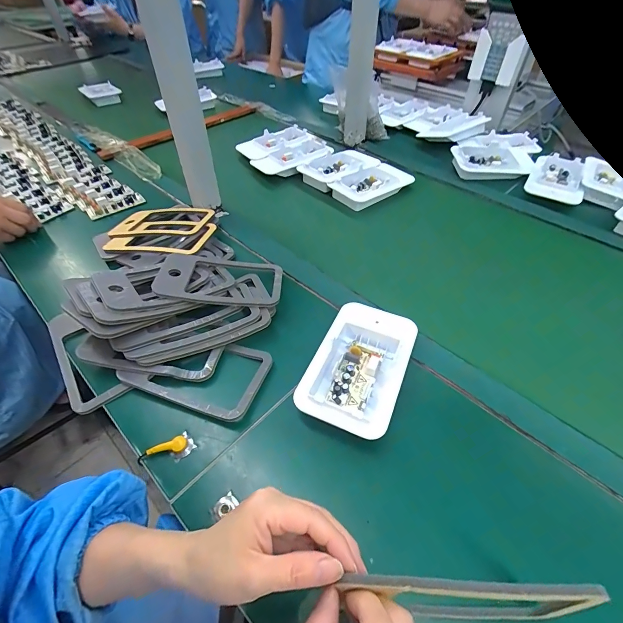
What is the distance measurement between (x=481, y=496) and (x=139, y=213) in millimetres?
731

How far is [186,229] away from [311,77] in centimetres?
132.7

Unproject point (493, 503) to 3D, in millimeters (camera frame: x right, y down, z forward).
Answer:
(240, 253, 446)

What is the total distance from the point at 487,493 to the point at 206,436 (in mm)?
375

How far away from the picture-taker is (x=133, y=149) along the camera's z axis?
33.67 inches

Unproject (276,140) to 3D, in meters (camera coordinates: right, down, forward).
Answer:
(-0.087, -0.429, 0.851)

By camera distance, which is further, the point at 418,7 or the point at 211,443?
the point at 418,7

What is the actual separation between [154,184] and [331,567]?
803 mm

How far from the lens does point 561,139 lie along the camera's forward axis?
4.036 ft

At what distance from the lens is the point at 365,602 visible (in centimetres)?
20.1

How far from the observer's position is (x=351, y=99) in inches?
33.78

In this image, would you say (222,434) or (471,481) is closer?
(222,434)

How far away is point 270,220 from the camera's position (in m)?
0.703

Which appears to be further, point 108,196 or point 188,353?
point 108,196

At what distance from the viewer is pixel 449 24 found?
4.398 ft

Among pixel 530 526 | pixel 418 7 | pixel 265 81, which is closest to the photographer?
pixel 530 526

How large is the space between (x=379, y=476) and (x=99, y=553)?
353mm

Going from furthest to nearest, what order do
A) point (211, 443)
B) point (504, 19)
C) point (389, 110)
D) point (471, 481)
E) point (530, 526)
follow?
point (389, 110) > point (504, 19) > point (471, 481) > point (530, 526) > point (211, 443)

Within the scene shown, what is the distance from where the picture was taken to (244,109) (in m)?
1.091

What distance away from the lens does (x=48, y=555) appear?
25.3 centimetres

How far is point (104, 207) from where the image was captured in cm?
66.4

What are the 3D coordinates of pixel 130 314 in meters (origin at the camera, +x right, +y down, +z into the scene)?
(-0.218, 0.003, 0.410)

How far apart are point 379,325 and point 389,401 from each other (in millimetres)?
110
